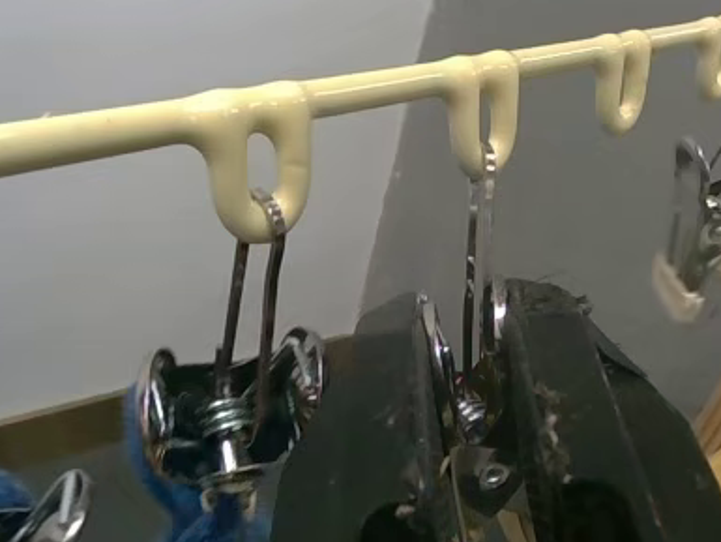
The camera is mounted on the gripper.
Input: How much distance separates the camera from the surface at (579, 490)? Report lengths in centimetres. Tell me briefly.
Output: The surface at (579, 490) sits 6.4 centimetres from the camera.
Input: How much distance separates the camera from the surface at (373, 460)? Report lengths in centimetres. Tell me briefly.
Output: The surface at (373, 460) sits 7.0 centimetres from the camera.
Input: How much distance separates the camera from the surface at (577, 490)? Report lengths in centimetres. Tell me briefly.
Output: The surface at (577, 490) sits 6.4 centimetres from the camera.
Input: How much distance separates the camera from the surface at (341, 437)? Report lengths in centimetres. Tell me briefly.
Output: The surface at (341, 437) sits 7.4 centimetres from the camera.
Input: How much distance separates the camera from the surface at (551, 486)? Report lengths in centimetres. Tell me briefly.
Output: The surface at (551, 486) sits 6.5 centimetres from the camera.
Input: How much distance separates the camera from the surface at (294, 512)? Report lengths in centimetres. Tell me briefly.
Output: The surface at (294, 512) sits 6.9 centimetres from the camera.
